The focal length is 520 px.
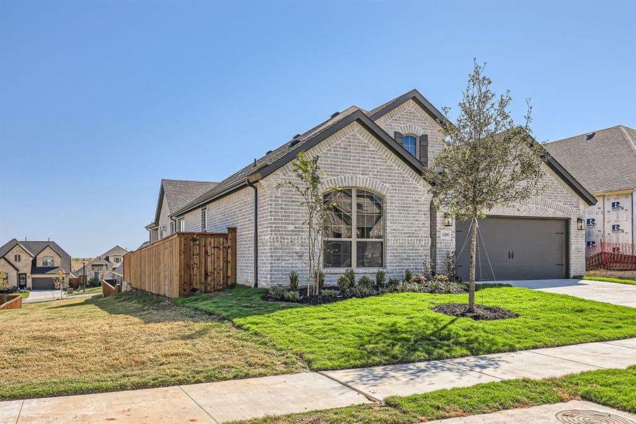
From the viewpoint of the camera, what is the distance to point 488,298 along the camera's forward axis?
42.7 feet

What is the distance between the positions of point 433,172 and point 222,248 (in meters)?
7.01

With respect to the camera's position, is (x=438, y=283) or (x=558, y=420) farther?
(x=438, y=283)

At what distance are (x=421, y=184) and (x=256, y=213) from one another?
204 inches

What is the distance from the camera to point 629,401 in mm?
5762

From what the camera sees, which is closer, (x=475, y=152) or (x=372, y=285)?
(x=475, y=152)

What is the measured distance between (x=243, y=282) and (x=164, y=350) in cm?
755

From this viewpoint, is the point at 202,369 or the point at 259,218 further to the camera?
the point at 259,218

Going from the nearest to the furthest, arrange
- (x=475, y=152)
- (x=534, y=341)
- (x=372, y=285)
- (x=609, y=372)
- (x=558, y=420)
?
(x=558, y=420) < (x=609, y=372) < (x=534, y=341) < (x=475, y=152) < (x=372, y=285)

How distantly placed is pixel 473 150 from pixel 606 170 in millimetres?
18953

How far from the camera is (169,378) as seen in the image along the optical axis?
6.60 m

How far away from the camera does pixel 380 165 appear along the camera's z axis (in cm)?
1542

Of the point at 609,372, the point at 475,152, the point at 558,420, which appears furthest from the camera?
the point at 475,152

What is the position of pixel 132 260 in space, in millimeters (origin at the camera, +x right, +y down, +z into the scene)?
(-8511, 2217, 23750)

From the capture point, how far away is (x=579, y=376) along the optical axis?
22.3 feet

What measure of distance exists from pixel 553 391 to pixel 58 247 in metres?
81.6

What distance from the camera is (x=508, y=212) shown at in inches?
717

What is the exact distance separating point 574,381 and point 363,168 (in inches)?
372

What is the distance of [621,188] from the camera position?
24.2m

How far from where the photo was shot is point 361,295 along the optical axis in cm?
1284

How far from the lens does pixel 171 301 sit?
14664mm

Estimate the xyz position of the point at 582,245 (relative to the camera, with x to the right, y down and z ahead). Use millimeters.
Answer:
(10092, 1278, 19750)

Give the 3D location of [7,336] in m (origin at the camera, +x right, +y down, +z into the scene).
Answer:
(-5.54, 2.22, 9.23)
